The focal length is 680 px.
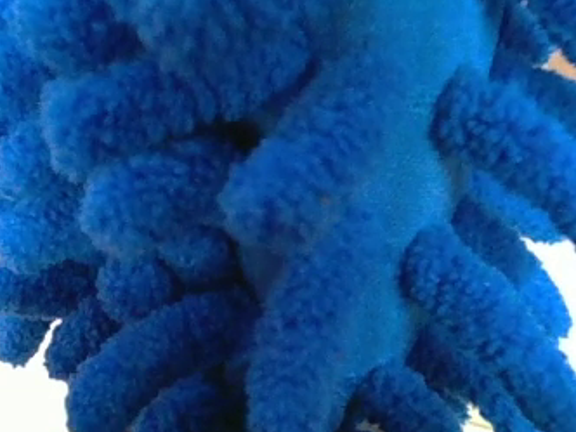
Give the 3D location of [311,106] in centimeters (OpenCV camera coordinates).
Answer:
(0.2, -1.0, 6.8)

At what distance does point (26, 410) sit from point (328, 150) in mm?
374

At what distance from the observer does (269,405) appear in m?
0.069

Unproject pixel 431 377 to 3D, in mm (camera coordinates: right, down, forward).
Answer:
(18, 20, 85)

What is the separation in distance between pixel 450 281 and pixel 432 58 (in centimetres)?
2.4

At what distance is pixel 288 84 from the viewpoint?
0.071 m

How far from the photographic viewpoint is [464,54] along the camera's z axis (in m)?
0.075

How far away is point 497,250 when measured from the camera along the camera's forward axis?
89 millimetres

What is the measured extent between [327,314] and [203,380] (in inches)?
0.71

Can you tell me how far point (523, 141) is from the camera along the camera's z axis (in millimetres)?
74

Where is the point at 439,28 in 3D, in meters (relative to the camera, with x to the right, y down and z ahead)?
(0.015, -0.019, 0.073)

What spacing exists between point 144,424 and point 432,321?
0.123 ft

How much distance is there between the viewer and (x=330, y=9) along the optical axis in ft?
0.222

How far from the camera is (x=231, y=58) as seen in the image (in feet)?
0.218

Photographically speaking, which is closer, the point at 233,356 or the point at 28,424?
the point at 233,356

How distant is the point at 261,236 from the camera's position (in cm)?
6.5

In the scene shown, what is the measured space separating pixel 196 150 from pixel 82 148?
0.039 feet

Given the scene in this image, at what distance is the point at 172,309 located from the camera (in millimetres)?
79

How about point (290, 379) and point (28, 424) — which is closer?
point (290, 379)

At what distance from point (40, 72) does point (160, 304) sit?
30mm

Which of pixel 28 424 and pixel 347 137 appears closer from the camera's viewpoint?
pixel 347 137
